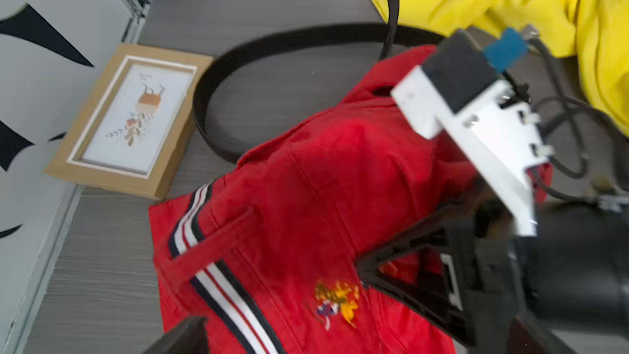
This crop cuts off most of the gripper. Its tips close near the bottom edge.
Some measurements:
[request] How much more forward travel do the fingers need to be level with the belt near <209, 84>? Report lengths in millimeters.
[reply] About 379mm
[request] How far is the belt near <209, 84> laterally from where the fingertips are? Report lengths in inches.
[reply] 7.8in left
